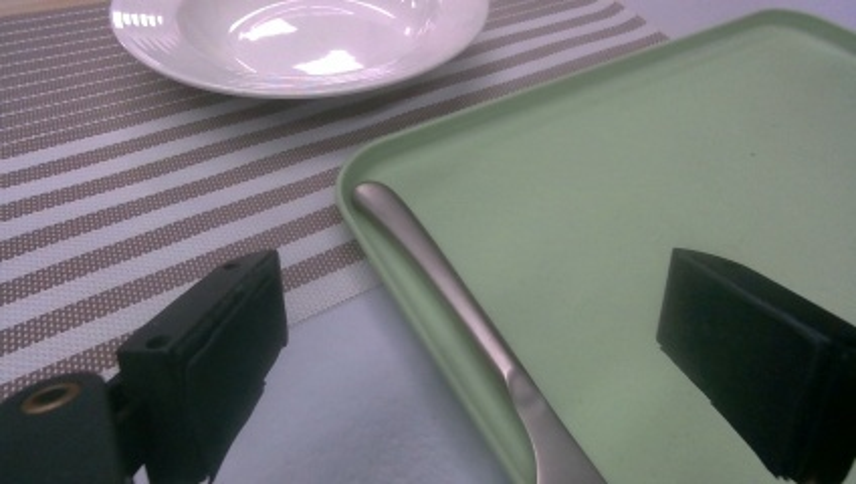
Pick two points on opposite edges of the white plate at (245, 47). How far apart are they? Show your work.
True size ≈ 16.5 cm
Edge pixels: (128, 49), (461, 49)
Apparent size = 461 - 128 = 333 px
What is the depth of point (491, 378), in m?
0.157
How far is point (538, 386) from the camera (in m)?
0.156
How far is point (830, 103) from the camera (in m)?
0.273
